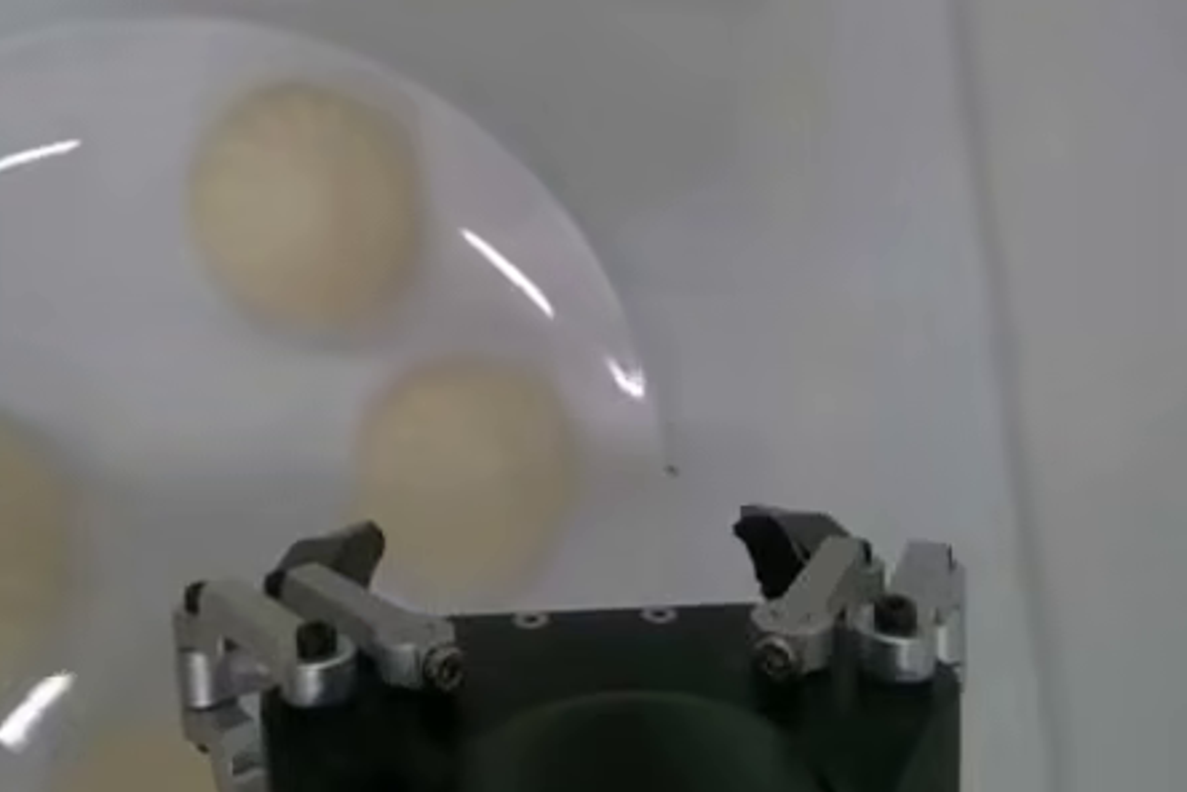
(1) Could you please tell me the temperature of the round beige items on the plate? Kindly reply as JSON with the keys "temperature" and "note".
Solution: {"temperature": null, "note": "I'm sorry, but the temperature can't be determined from the photo."}
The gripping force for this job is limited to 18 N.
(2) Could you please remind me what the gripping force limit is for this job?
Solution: It is 18 N.
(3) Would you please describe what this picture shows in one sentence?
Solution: A robot gripper with metal-linked fingers is positioned near a shiny round plate holding several round, beige, bun-like items on a pale surface.
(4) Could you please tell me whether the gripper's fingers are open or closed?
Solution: They are open.
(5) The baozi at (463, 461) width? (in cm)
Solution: 8.5 cm
